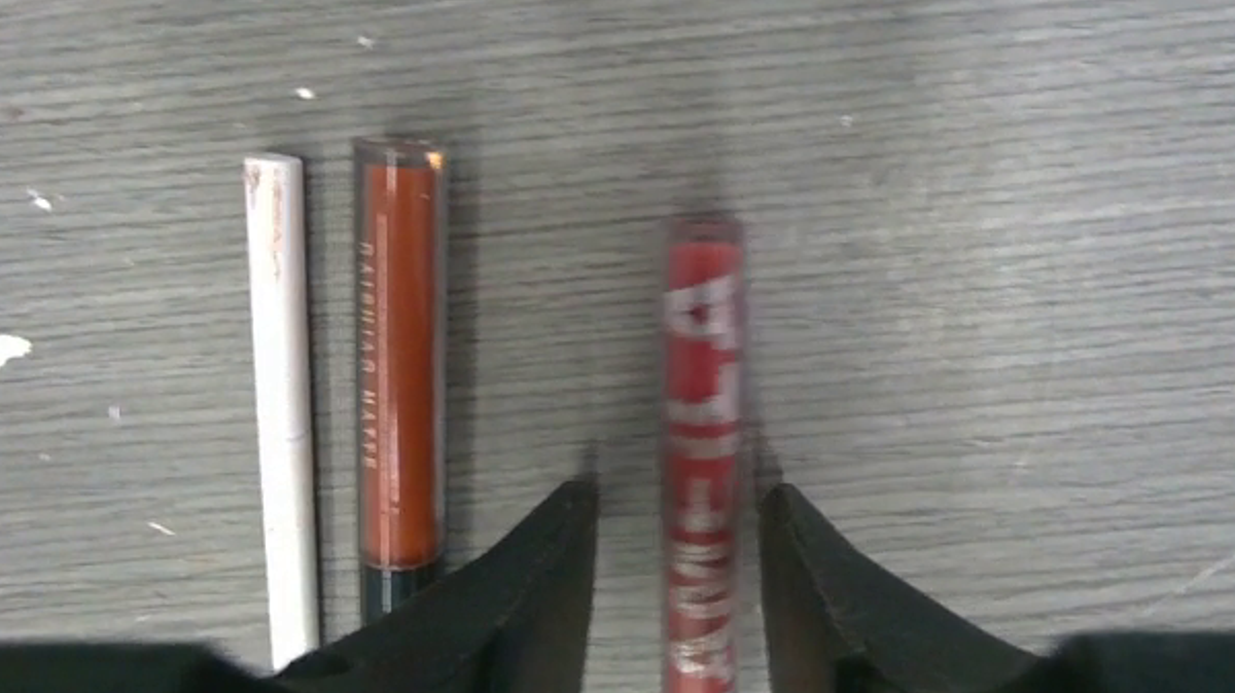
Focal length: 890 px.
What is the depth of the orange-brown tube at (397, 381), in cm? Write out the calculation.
True size ≈ 1.2 cm
Edge pixels: (359, 381), (443, 381)
Size in pixels = 443 - 359 = 84 px
Distance from the camera = focal length · true size / size in pixels = 890 · 1.2 / 84 = 12.7 cm
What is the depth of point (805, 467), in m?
0.149
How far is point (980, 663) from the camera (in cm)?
7.3
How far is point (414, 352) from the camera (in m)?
0.133
